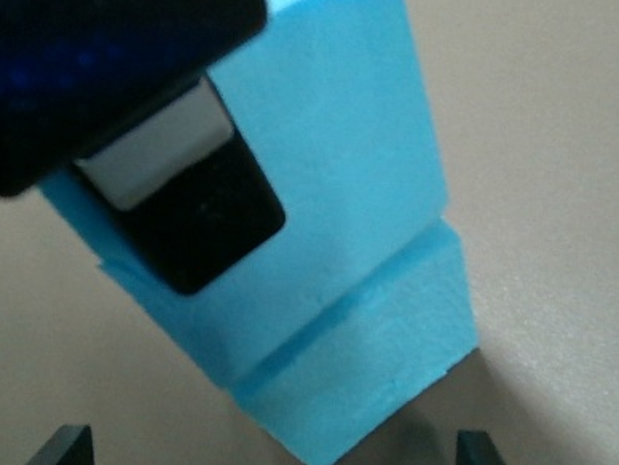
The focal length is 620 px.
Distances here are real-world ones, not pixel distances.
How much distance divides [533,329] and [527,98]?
0.306 feet

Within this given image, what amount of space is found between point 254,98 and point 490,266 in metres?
0.13

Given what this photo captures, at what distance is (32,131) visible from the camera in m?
0.07

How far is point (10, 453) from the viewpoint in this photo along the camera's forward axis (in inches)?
8.41

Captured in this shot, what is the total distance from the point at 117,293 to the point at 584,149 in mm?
178

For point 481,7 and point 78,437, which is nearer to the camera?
point 78,437

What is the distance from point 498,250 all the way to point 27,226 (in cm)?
20.1

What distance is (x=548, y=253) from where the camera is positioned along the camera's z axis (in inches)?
7.58

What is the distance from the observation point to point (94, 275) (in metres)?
0.25

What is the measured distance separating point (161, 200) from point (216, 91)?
0.055 ft

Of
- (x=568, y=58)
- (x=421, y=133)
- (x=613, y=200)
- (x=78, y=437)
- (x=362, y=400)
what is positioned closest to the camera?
(x=421, y=133)

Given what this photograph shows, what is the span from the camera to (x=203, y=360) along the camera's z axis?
12.2cm

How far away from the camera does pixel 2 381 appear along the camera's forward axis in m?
0.23

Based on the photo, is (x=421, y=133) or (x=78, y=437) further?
(x=78, y=437)

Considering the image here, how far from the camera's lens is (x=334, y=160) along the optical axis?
10.5 cm

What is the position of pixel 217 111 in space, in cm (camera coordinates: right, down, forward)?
(-1.2, -1.6, 8.1)

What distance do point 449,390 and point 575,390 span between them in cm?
3.4

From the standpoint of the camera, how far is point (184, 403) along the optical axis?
0.666 feet

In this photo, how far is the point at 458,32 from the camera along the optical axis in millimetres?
259

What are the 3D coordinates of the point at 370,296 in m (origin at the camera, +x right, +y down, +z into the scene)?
(0.014, 0.014, 0.138)

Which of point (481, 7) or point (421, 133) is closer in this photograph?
point (421, 133)

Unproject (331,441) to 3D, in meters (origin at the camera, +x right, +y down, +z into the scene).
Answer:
(0.006, 0.057, 0.169)

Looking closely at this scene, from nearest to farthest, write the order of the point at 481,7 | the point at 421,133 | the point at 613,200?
the point at 421,133
the point at 613,200
the point at 481,7
